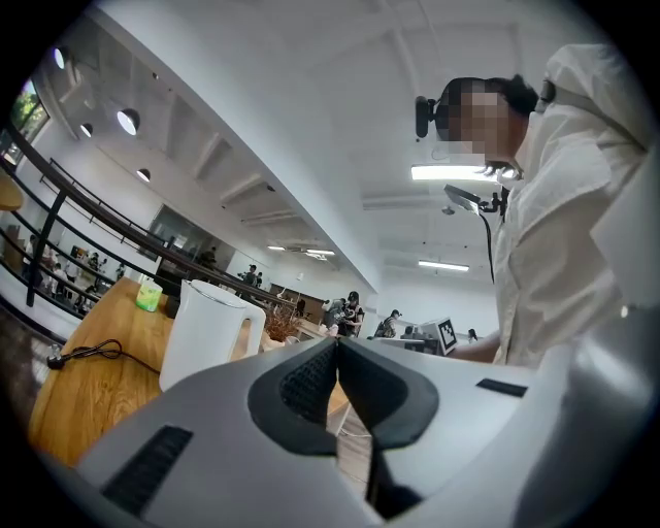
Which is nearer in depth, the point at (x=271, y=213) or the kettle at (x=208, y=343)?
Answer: The kettle at (x=208, y=343).
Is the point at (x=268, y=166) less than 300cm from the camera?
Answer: Yes.
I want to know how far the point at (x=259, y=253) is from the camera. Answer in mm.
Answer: 6926mm.
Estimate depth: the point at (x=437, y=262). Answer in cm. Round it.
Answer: 328cm.
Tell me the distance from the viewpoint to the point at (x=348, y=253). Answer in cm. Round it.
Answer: 300cm.
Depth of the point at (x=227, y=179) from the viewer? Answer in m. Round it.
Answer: 3.99m.
